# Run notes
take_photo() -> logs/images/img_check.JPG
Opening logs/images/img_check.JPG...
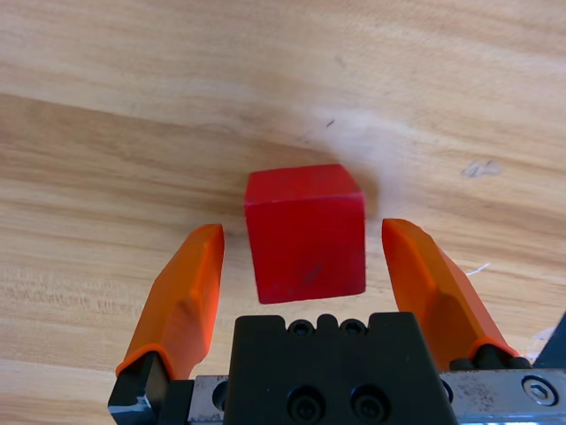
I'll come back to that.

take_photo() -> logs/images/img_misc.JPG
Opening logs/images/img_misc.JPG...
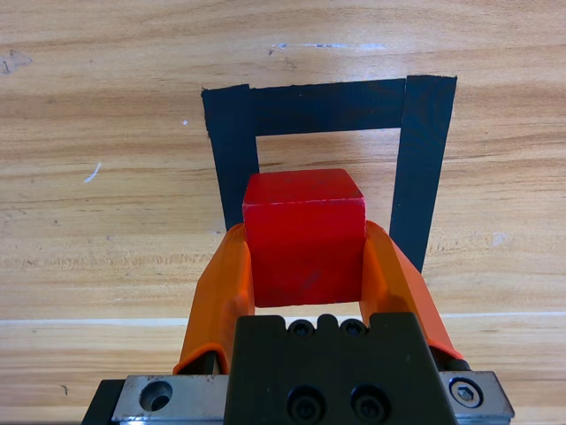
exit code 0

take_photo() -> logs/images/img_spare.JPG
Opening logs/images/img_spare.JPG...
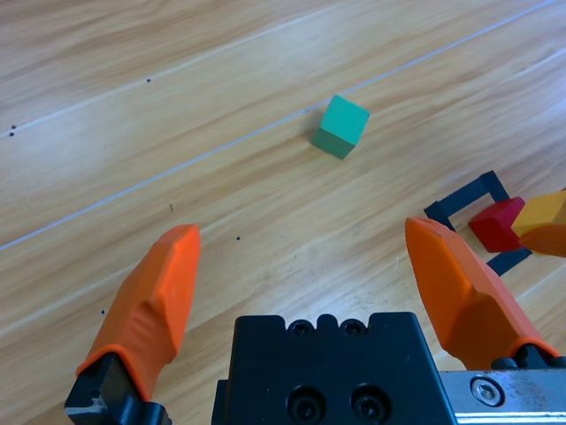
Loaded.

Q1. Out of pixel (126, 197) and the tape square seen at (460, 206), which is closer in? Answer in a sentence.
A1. Comparing how far pixel (126, 197) and the tape square seen at (460, 206) are from the camera, the nearer is pixel (126, 197).

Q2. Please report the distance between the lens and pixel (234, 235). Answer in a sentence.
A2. From the look of it, pixel (234, 235) is 13.3 in from the camera.

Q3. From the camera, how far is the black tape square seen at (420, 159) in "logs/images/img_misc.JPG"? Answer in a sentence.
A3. The black tape square seen at (420, 159) in "logs/images/img_misc.JPG" is at a depth of 6.1 in.

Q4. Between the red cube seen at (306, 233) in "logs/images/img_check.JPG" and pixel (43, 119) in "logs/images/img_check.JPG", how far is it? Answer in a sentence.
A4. The estimated distance from the red cube seen at (306, 233) in "logs/images/img_check.JPG" to pixel (43, 119) in "logs/images/img_check.JPG" is 4.6 in.

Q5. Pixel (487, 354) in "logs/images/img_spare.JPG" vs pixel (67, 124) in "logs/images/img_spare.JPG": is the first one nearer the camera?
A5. yes

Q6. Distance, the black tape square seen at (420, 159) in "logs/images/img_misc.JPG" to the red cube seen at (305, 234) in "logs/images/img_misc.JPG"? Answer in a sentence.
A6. The straight-line distance between the black tape square seen at (420, 159) in "logs/images/img_misc.JPG" and the red cube seen at (305, 234) in "logs/images/img_misc.JPG" is 2.8 in.

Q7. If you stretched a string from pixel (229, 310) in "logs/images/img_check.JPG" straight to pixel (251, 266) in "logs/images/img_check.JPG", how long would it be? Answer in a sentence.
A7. The straight-line distance between pixel (229, 310) in "logs/images/img_check.JPG" and pixel (251, 266) in "logs/images/img_check.JPG" is 1.1 in.

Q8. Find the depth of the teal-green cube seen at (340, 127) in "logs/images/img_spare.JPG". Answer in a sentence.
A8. The camera is separated from the teal-green cube seen at (340, 127) in "logs/images/img_spare.JPG" by 13.0 in.

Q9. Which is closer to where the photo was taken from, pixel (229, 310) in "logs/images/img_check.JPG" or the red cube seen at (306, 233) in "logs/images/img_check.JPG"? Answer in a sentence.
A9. Checking pixel (229, 310) in "logs/images/img_check.JPG" against the red cube seen at (306, 233) in "logs/images/img_check.JPG", the one with less depth is the red cube seen at (306, 233) in "logs/images/img_check.JPG".

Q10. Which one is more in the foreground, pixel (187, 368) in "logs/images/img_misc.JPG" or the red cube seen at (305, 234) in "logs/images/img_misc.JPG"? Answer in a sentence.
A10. From the camera's viewpoint, the closer of pixel (187, 368) in "logs/images/img_misc.JPG" and the red cube seen at (305, 234) in "logs/images/img_misc.JPG" is pixel (187, 368) in "logs/images/img_misc.JPG".

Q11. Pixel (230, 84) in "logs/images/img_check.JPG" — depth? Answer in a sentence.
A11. Pixel (230, 84) in "logs/images/img_check.JPG" has a depth from the camera of 5.4 in.

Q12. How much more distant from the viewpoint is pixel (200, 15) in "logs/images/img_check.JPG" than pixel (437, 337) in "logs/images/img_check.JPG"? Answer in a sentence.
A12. The depth gap between pixel (437, 337) in "logs/images/img_check.JPG" and the farther pixel (200, 15) in "logs/images/img_check.JPG" is 0.9 in.

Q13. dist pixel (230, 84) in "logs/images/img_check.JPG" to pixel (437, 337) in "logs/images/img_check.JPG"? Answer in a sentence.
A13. The segment joining pixel (230, 84) in "logs/images/img_check.JPG" and pixel (437, 337) in "logs/images/img_check.JPG" has a length of 4.6 in.

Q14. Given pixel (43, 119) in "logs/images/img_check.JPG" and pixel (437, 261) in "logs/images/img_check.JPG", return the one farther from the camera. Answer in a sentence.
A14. For pixel (43, 119) in "logs/images/img_check.JPG" versus pixel (437, 261) in "logs/images/img_check.JPG", the deeper object is pixel (43, 119) in "logs/images/img_check.JPG".

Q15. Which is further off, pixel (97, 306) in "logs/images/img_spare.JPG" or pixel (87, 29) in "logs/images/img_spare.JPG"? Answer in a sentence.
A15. Depth comparison of pixel (97, 306) in "logs/images/img_spare.JPG" and pixel (87, 29) in "logs/images/img_spare.JPG": the farther is pixel (87, 29) in "logs/images/img_spare.JPG".

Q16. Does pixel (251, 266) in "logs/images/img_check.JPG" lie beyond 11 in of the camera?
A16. no

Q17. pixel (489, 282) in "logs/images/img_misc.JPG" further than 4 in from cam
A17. yes

